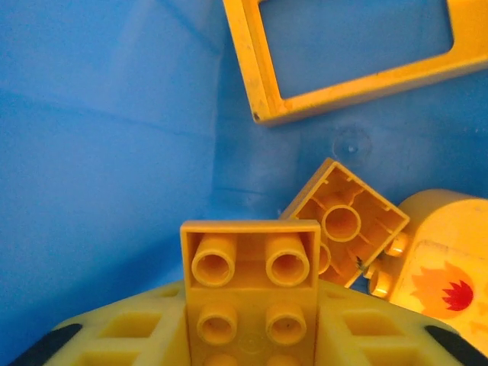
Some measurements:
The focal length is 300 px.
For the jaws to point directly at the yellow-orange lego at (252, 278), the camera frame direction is up.
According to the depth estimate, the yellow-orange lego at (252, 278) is 7.2 centimeters from the camera.
